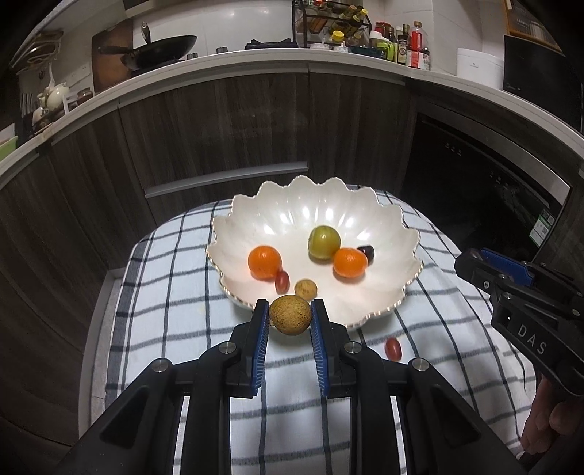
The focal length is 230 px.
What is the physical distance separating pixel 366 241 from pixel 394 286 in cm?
10.9

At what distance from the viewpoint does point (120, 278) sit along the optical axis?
87.0cm

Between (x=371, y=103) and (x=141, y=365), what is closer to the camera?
(x=141, y=365)

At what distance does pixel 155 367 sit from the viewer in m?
0.056

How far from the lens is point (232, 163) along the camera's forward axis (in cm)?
66.5

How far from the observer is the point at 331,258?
1.050ft

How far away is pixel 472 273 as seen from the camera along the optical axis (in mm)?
122

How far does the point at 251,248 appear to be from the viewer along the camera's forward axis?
337 mm

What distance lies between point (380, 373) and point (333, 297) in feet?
0.733

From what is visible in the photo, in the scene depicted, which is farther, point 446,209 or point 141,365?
point 446,209

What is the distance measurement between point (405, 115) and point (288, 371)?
860 mm

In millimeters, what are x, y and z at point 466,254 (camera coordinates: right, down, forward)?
(136, 4, 134)

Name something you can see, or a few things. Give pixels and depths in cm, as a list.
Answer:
- brown speckled fruit [289,315]: 10.8 cm
- cloth [175,311]: 26.6 cm
- green fruit [324,242]: 29.7 cm
- red grape [281,281]: 28.0 cm
- small brown fruit [305,288]: 26.5 cm
- dark cherry [366,252]: 30.4 cm

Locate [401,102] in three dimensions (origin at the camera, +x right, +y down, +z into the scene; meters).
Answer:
(0.396, -0.517, 0.598)

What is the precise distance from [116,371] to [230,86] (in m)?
0.683

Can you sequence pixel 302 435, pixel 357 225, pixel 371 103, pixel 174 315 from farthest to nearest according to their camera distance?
pixel 371 103, pixel 357 225, pixel 174 315, pixel 302 435

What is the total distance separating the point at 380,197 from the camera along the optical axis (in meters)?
0.449

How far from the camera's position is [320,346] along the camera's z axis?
0.251 ft
